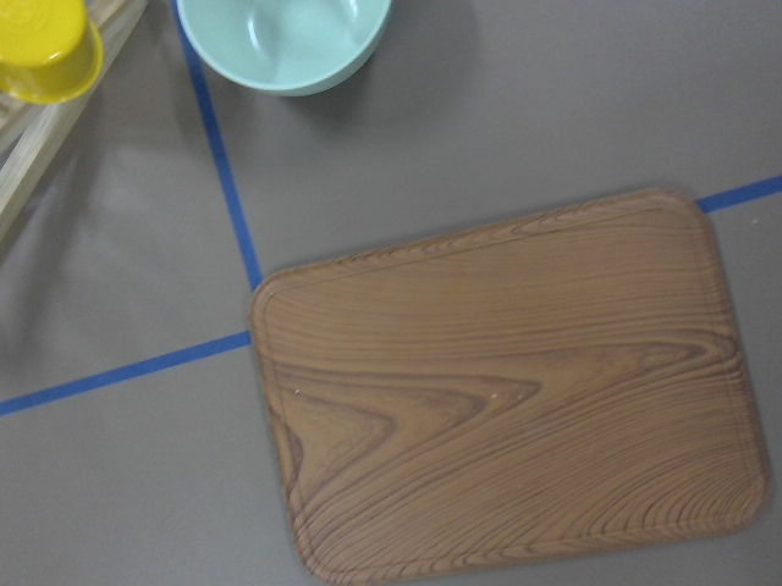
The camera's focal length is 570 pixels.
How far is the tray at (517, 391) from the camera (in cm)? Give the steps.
Actual size ≈ 30.3 cm
Edge pixels: (277, 444), (738, 350)
Size in the image = √((738 − 277)² + (444 − 350)²) = 470 px
Distance = focal length × actual size ÷ size in the image = 570 × 30.3 ÷ 470 = 36.7 cm
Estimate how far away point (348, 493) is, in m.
0.381
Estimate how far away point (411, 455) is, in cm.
37.6
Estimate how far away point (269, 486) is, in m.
0.393
